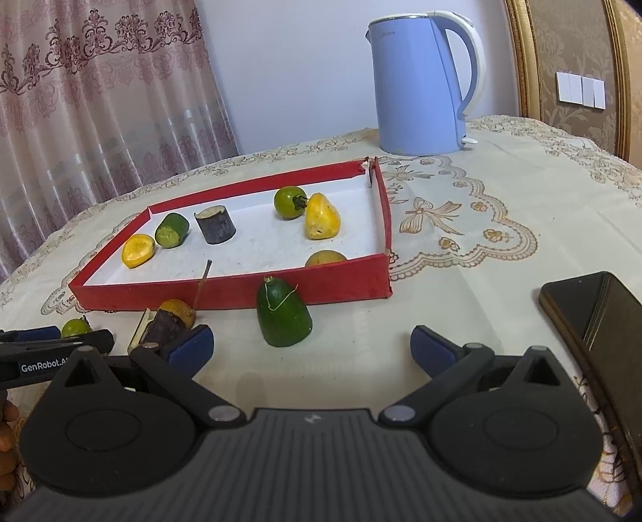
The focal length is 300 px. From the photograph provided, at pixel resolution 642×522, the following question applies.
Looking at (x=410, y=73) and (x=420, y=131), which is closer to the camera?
(x=410, y=73)

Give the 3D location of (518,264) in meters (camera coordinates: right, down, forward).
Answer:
(0.154, 0.007, 0.184)

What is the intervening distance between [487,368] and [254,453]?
6.9 centimetres

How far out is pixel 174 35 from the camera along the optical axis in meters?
0.96

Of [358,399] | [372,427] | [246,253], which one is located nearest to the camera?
[372,427]

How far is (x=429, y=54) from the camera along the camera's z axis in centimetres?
34.2

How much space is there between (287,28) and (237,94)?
39.5 cm

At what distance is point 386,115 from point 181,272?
38.0 cm

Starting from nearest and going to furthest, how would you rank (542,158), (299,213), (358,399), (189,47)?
(358,399), (299,213), (542,158), (189,47)

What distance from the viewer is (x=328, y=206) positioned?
259 millimetres

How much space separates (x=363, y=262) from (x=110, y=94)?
114.7 centimetres

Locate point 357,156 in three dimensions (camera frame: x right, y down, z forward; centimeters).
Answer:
(7.6, -16.2, 47.5)

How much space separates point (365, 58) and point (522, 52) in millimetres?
599

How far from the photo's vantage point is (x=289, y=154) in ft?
1.88

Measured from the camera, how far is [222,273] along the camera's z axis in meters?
0.26

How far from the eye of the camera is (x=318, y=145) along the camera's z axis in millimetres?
592

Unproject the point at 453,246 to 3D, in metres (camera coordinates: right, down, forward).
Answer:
(0.112, -0.006, 0.219)

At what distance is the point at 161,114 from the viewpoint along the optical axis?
41.21 inches

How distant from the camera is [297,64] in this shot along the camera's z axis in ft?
3.43

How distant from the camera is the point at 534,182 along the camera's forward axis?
28.4 centimetres

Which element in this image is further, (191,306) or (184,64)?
(184,64)

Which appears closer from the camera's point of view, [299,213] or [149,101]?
[299,213]

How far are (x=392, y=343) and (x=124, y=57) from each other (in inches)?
50.23
